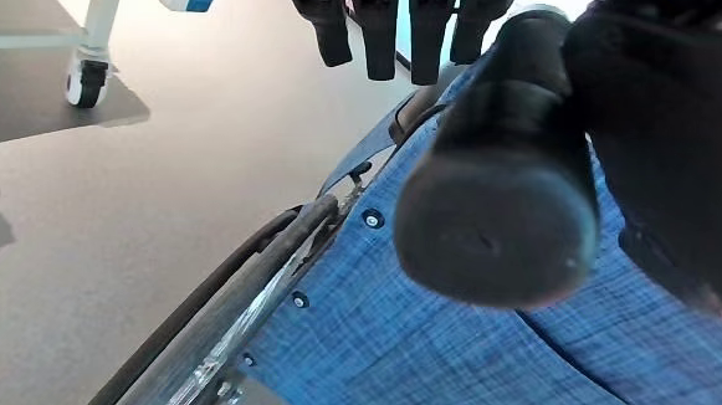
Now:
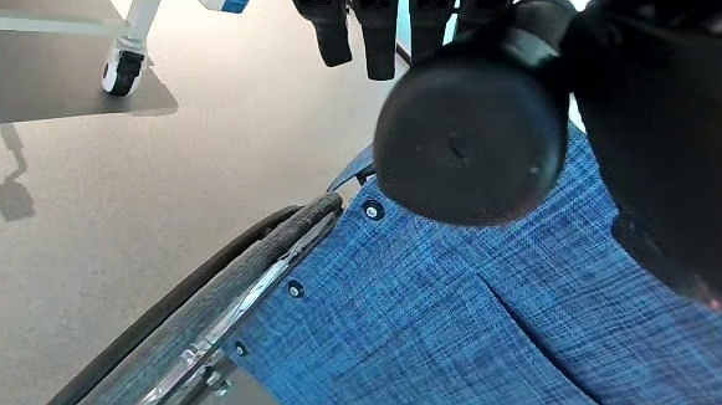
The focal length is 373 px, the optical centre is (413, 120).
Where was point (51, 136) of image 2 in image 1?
[21, 157]
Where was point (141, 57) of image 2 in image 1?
[104, 66]
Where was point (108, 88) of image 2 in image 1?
[74, 101]
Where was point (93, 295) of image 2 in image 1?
[89, 315]
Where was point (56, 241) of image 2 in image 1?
[42, 265]
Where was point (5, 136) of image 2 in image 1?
out of view
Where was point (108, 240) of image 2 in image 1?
[97, 258]
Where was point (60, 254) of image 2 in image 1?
[48, 278]
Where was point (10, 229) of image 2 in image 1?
out of view
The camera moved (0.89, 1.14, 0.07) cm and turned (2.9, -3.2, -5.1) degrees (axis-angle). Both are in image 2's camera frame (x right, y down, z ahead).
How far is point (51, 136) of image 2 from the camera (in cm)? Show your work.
In image 1: (21, 157)
Lens distortion: small
Without the rotation = (21, 157) rotated by (-2.9, 3.2, 5.1) degrees = (59, 141)
Shift in x = 59 − 51 = 8 px, too small to triangulate
Depth ≈ 66.9 cm
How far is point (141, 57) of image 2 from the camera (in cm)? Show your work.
In image 1: (104, 66)
Lens distortion: small
Without the rotation = (104, 66) rotated by (-2.9, 3.2, 5.1) degrees = (145, 62)
Shift in y = 62 − 57 = 5 px, too small to triangulate
Depth ≈ 79.2 cm
